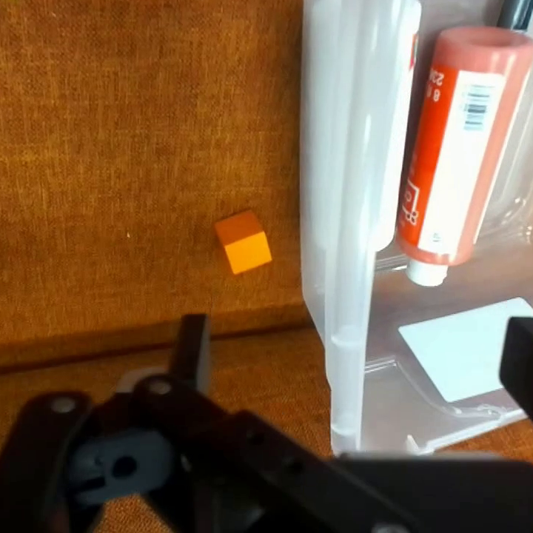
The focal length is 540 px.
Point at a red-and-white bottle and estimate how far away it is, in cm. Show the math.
Pixel: (462, 156)
Opposite edges: (415, 144), (496, 165)
Size in the image = √((496 - 415)² + (165 - 144)²) = 84 px
Physical size ≈ 4.7 cm
Distance from the camera = focal length · physical size / size in the image = 540 · 4.7 / 84 = 30.2 cm
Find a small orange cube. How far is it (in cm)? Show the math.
Pixel: (246, 246)
Opposite edges: (233, 214), (255, 268)
Size in the image = √((255 - 233)² + (268 - 214)²) = 58 px
Physical size ≈ 3.9 cm
Distance from the camera = focal length · physical size / size in the image = 540 · 3.9 / 58 = 36.3 cm
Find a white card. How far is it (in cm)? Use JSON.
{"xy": [466, 352], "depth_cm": 37.3}
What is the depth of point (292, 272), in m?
0.39
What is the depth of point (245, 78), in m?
0.29
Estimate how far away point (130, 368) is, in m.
0.37
